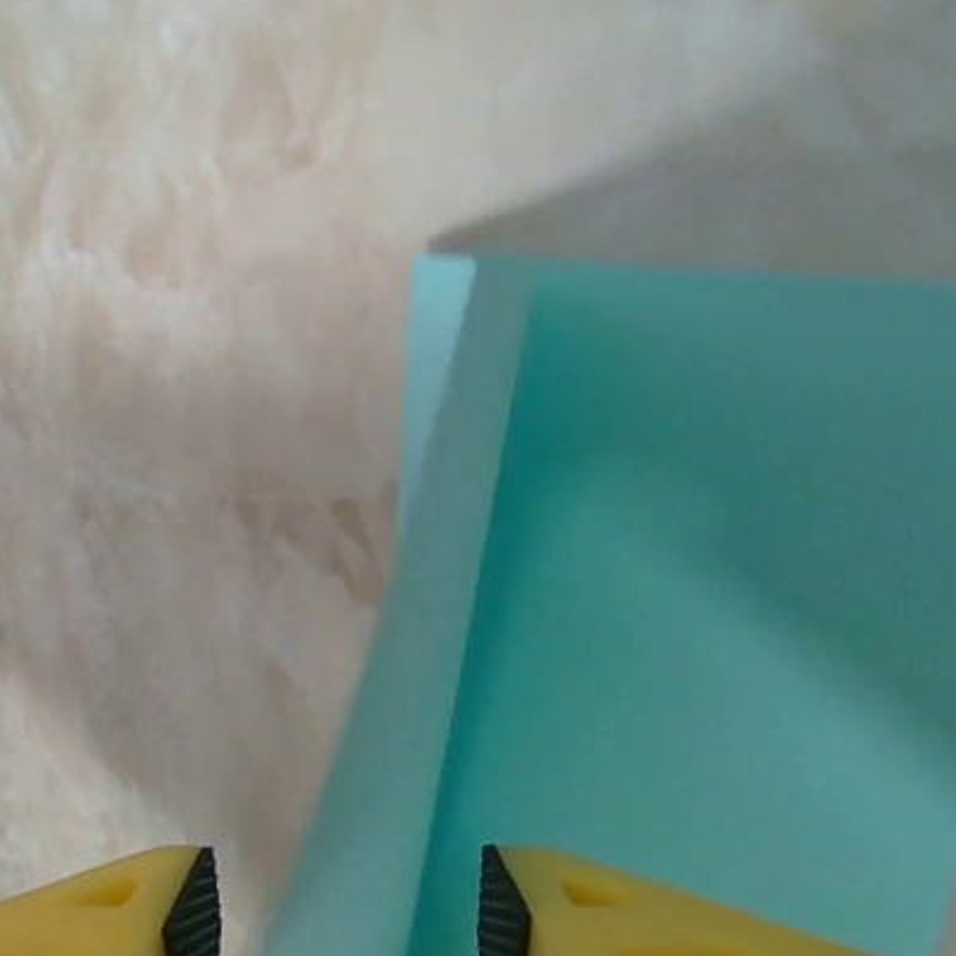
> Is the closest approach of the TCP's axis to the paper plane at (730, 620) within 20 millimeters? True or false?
false
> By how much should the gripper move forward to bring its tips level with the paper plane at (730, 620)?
0.037 meters
